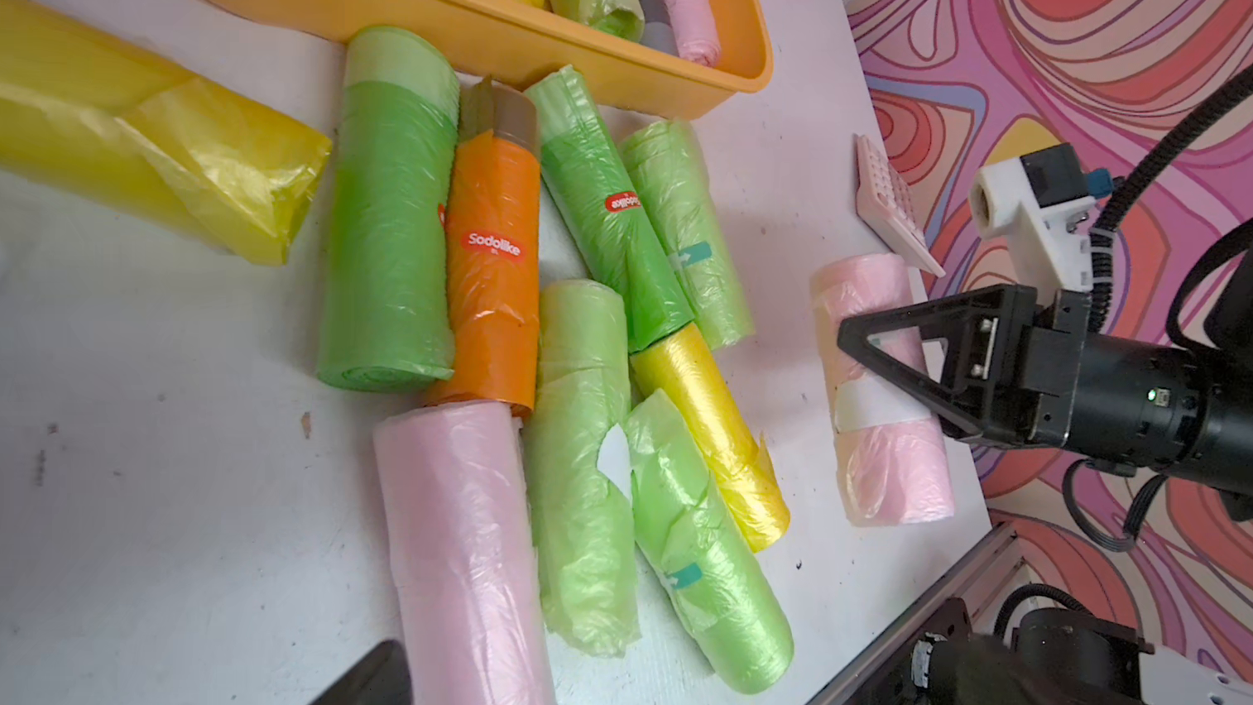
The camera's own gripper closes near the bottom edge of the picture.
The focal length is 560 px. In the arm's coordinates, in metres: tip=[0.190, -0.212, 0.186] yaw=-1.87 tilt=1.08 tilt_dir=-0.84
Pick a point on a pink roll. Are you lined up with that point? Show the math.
Pink roll: at (463, 565)
Going straight down, the gripper lands at: (363, 631)
Offset right in the image ≈ 0.016 m
Offset up in the image ≈ 0.022 m
Image right, in the arm's axes = (cos(yaw), sin(yaw)) = (cos(-1.87), sin(-1.87)) = (-0.295, -0.956)
Image up, in the arm's axes = (-sin(yaw), cos(yaw)) = (0.956, -0.295)
Move = offset right * image right + offset up * image up = 0.016 * (-0.295, -0.956) + 0.022 * (0.956, -0.295) = (0.016, -0.022) m
Goal = tip + move = (0.190, -0.212) + (0.016, -0.022) = (0.206, -0.234) m
Length of the move = sqrt(0.016^2 + (-0.022)^2) = 0.027 m
Lined up (within 0.02 m)? 0.027 >= 0.02, so no
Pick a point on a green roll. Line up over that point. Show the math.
Green roll: at (689, 538)
Going straight down, the gripper lands at: (363, 631)
Offset right in the image ≈ 0.131 m
Offset up in the image ≈ 0.037 m
Image right, in the arm's axes = (cos(yaw), sin(yaw)) = (cos(-1.87), sin(-1.87)) = (-0.295, -0.956)
Image up, in the arm's axes = (-sin(yaw), cos(yaw)) = (0.956, -0.295)
Move = offset right * image right + offset up * image up = 0.131 * (-0.295, -0.956) + 0.037 * (0.956, -0.295) = (-0.003, -0.136) m
Goal = tip + move = (0.190, -0.212) + (-0.003, -0.136) = (0.187, -0.348) m
Length of the move = sqrt((-0.003)^2 + (-0.136)^2) = 0.136 m
Already lined up (within 0.02 m)? 0.136 >= 0.02, so no
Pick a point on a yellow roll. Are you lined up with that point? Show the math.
Yellow roll: at (673, 369)
Going straight down, the gripper lands at: (363, 631)
Offset right in the image ≈ 0.124 m
Offset up in the image ≈ 0.122 m
Image right, in the arm's axes = (cos(yaw), sin(yaw)) = (cos(-1.87), sin(-1.87)) = (-0.295, -0.956)
Image up, in the arm's axes = (-sin(yaw), cos(yaw)) = (0.956, -0.295)
Move = offset right * image right + offset up * image up = 0.124 * (-0.295, -0.956) + 0.122 * (0.956, -0.295) = (0.080, -0.155) m
Goal = tip + move = (0.190, -0.212) + (0.080, -0.155) = (0.270, -0.367) m
Length of the move = sqrt(0.080^2 + (-0.155)^2) = 0.174 m
Lined up (within 0.02 m)? 0.174 >= 0.02, so no
